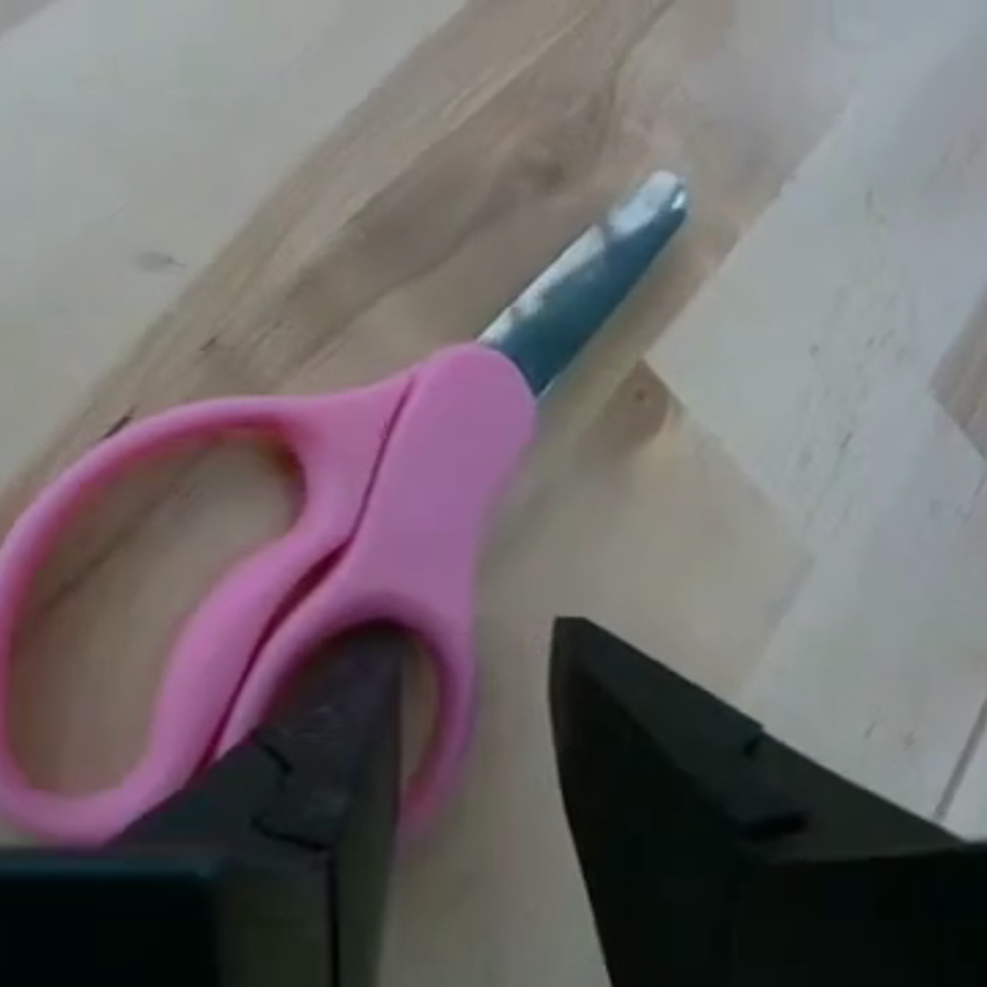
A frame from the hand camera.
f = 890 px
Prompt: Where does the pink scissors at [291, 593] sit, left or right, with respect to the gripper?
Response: Left

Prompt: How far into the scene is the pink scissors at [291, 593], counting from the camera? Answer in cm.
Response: 10.2 cm

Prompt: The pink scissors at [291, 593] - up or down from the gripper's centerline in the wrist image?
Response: Up

